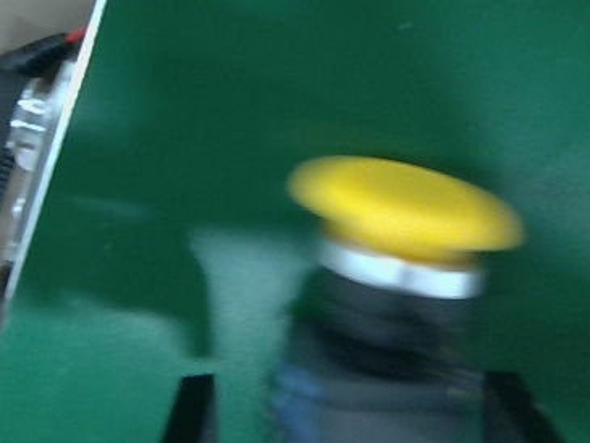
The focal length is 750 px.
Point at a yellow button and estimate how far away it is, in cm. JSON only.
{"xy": [401, 214], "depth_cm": 15.6}
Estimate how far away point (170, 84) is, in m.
0.157
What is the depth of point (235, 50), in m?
0.157
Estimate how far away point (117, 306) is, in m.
0.168
